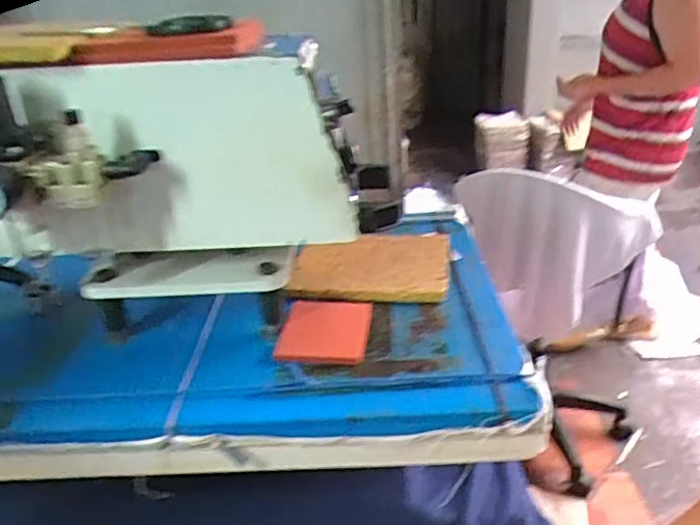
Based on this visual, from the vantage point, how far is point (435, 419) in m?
0.463

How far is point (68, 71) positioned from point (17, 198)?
4.15 inches

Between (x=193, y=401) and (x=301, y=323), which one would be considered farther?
(x=301, y=323)

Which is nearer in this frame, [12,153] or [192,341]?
[12,153]

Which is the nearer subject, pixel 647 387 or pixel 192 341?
pixel 192 341

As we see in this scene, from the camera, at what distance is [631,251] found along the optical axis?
4.226 ft

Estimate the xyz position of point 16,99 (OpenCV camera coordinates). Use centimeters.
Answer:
(-25.7, -12.6, 45.9)

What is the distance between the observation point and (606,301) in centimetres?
134.5

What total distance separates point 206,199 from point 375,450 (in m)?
0.252

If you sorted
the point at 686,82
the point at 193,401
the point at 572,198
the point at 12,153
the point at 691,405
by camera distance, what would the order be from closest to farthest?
the point at 12,153, the point at 193,401, the point at 572,198, the point at 686,82, the point at 691,405

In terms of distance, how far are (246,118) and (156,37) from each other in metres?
0.092

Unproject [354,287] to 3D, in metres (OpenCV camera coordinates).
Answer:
(0.004, 0.027, 0.622)

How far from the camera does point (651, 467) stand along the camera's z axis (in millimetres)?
1677

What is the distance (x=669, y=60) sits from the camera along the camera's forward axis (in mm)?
1684

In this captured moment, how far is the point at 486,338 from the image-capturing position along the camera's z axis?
54.8 cm

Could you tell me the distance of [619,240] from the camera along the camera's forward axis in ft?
4.206

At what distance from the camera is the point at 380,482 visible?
0.526m

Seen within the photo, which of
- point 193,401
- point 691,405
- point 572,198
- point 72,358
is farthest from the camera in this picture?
point 691,405

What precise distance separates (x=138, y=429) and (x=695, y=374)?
207.4 cm

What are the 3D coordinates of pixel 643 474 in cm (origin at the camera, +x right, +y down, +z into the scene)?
(81.2, 58.7, 165.0)

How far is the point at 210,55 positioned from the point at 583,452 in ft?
5.300

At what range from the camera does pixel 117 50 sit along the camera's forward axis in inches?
18.34

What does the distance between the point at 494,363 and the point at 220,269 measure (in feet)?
0.836
